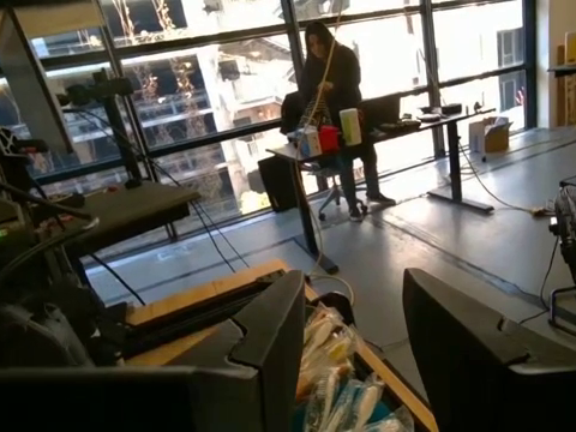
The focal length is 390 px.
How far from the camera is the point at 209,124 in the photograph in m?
3.658

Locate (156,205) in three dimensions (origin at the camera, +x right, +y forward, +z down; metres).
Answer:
(-0.360, 1.107, -0.028)

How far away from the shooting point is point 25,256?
296 millimetres

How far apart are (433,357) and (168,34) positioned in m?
3.830

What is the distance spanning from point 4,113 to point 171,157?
1263 mm

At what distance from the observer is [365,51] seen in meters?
3.911

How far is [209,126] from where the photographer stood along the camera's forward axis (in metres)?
3.662

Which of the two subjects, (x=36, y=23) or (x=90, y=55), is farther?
(x=90, y=55)

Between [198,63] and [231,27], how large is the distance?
0.436 meters

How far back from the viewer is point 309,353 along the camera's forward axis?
0.463 m

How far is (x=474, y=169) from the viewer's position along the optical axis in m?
3.840

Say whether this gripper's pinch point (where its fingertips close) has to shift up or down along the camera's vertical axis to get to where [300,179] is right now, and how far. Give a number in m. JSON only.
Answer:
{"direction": "up", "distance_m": 0.270}

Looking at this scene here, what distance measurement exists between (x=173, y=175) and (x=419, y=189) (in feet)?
7.627

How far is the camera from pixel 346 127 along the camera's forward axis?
2.427 metres

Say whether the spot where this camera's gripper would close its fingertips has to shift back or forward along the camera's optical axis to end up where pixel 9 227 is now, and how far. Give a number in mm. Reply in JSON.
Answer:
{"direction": "forward", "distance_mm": 205}

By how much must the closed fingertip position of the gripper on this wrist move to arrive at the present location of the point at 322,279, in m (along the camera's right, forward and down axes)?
(0.210, 2.439, 0.396)

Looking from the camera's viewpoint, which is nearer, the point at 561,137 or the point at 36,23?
the point at 36,23

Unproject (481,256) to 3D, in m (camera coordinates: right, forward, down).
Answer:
(1.226, 2.343, 0.254)

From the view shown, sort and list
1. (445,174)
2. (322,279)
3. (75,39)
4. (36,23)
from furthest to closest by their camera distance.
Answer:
(445,174)
(75,39)
(36,23)
(322,279)

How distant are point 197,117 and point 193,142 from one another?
9.15 inches

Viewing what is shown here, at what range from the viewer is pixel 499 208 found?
2933 millimetres

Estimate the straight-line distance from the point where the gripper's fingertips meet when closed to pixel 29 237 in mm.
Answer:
302

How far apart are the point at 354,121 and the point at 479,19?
3182 millimetres

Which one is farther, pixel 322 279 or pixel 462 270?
pixel 322 279

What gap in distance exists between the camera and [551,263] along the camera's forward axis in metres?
2.069

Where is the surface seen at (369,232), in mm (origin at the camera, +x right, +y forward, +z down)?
(658, 3081, 130)

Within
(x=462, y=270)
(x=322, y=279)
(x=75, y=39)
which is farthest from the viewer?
(x=75, y=39)
